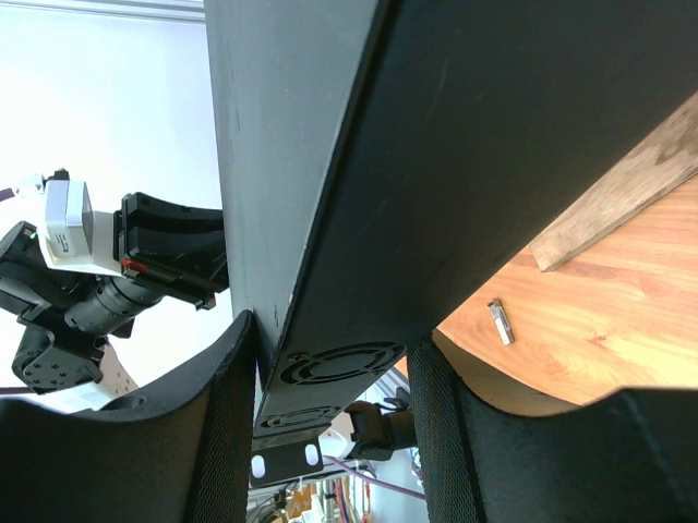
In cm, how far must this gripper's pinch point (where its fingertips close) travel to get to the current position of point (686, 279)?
29.2

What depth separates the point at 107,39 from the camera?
0.79 metres

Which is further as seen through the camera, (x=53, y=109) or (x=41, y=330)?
(x=53, y=109)

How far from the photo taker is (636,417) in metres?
0.04

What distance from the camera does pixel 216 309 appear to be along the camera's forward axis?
91.7 centimetres

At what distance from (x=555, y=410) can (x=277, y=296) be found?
0.184 ft

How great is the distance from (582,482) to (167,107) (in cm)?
94.0

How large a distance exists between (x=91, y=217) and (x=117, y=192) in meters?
0.60

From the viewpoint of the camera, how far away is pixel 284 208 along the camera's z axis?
7.8 centimetres

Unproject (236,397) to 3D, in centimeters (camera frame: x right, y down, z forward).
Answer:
(-2.3, 2.9, 8.8)

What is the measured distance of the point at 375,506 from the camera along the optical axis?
1.02m

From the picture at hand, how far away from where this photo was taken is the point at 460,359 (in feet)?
0.32

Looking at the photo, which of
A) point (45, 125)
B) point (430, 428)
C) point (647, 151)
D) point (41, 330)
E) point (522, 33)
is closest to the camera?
point (522, 33)

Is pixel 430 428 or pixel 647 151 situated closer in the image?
pixel 430 428

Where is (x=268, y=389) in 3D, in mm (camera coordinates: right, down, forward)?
(-21, 37, 121)

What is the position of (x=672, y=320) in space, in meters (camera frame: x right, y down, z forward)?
(0.246, 0.046, 0.313)

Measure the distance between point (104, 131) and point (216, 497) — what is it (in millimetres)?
906

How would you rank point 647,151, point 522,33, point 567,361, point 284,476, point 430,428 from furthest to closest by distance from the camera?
point 567,361
point 647,151
point 284,476
point 430,428
point 522,33

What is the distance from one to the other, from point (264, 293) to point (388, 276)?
0.153 ft

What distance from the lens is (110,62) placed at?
0.80 metres

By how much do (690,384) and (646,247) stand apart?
104 millimetres

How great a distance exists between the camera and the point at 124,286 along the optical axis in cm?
35.4

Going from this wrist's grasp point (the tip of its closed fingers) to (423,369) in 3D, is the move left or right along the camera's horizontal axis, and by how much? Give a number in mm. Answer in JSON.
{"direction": "right", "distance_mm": 21}

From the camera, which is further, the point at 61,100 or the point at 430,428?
the point at 61,100

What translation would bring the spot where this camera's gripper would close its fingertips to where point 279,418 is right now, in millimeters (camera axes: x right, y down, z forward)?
(-24, 42, 16)

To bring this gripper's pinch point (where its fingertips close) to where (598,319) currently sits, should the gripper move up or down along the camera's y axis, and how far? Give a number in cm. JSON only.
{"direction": "down", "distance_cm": 3.4}

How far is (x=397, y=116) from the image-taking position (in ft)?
0.16
